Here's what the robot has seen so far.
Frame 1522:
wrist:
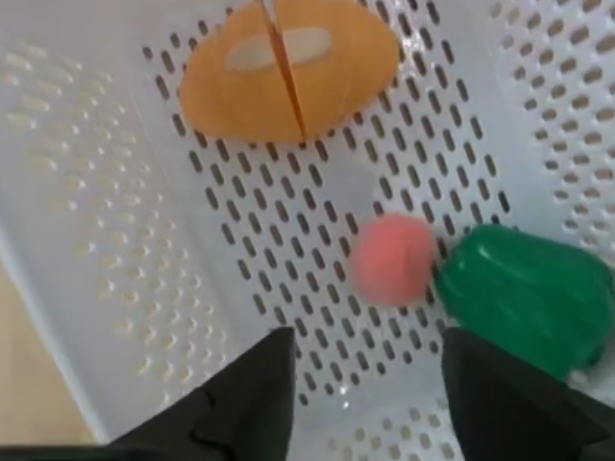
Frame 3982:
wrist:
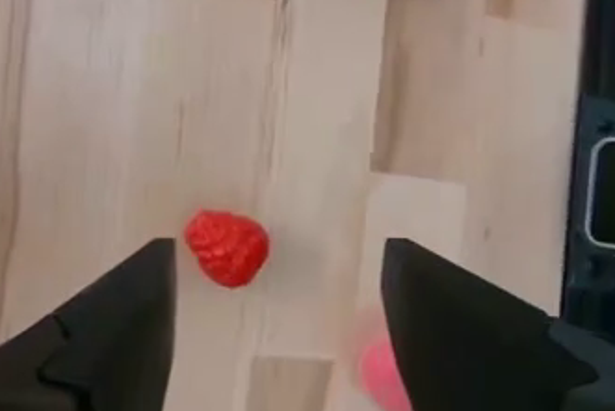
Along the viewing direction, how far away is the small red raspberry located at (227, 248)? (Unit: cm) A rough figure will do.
19 centimetres, roughly.

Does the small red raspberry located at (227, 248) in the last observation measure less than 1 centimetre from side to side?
No

